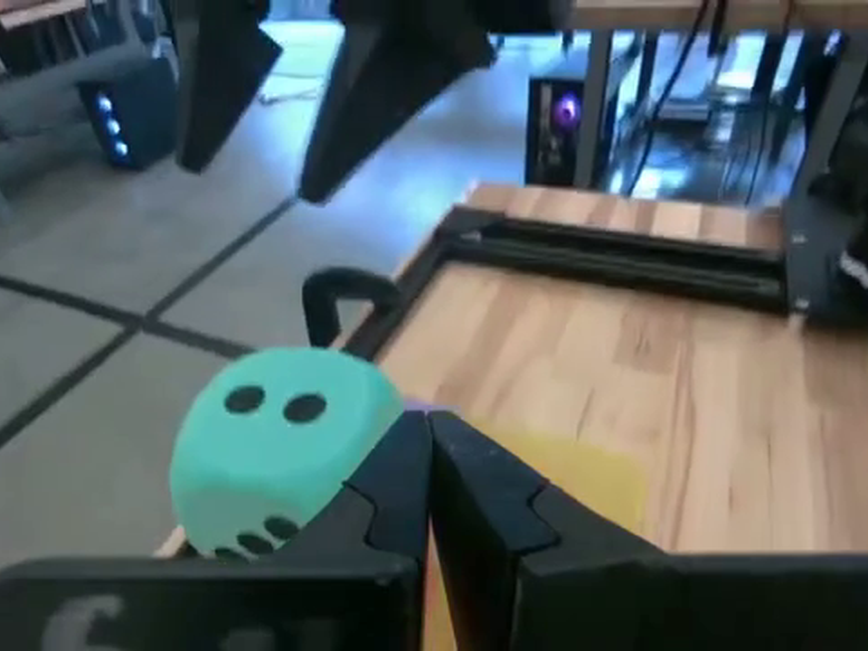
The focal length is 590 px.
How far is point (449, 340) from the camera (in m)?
0.51
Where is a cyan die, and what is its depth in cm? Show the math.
Position in the image: (292, 415)
Opposite edges: (184, 526), (353, 358)
Size in pixels = √((353 − 184)² + (526 − 358)²) = 238 px
True size ≈ 9.5 cm
Depth = focal length × true size / size in pixels = 590 × 9.5 / 238 = 23.6 cm
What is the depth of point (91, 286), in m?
2.37
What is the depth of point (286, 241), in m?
2.49
